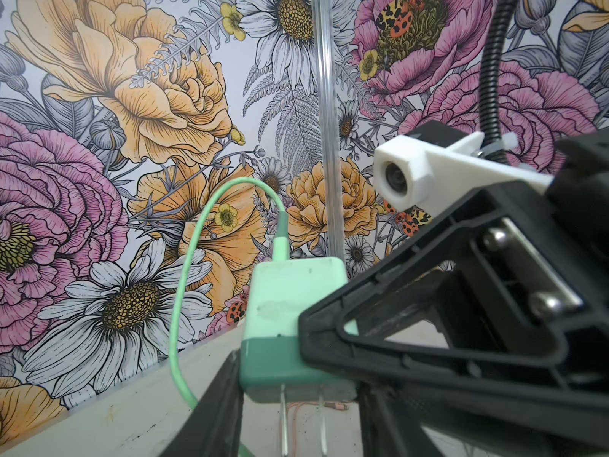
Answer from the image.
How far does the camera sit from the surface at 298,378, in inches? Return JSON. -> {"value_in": 3.2}
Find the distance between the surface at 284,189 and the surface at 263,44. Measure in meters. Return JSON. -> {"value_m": 0.333}
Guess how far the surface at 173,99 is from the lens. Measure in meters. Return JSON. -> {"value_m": 0.511}
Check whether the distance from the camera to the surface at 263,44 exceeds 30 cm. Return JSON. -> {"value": true}
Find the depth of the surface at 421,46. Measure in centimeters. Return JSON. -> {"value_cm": 52.6}
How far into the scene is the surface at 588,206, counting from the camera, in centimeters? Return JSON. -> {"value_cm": 7.1}
